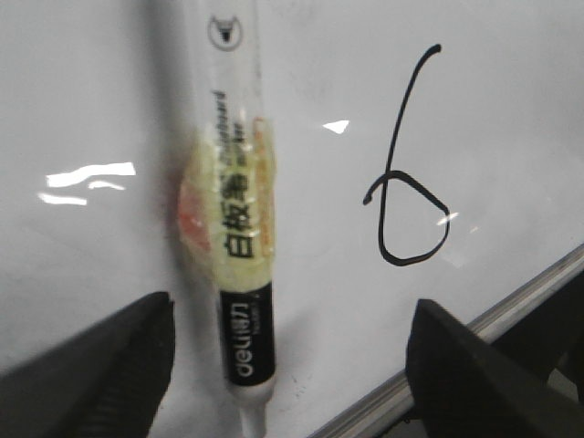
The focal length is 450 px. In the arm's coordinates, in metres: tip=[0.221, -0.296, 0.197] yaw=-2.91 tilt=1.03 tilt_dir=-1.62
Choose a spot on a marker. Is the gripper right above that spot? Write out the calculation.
Marker: at (225, 204)
Spot straight below the gripper: (281, 334)
Offset right in the image ≈ -0.026 m
Offset up in the image ≈ 0.020 m
Image right, in the arm's axes = (cos(yaw), sin(yaw)) = (cos(-2.91), sin(-2.91)) = (-0.973, -0.230)
Image up, in the arm's axes = (-sin(yaw), cos(yaw)) = (0.230, -0.973)
Move = offset right * image right + offset up * image up = -0.026 * (-0.973, -0.230) + 0.020 * (0.230, -0.973) = (0.030, -0.013) m
Goal = tip + move = (0.221, -0.296) + (0.030, -0.013) = (0.251, -0.309) m
Length of the move = sqrt(0.030^2 + (-0.013)^2) = 0.033 m
Lined up (within 0.02 m)? 0.033 >= 0.02, so no
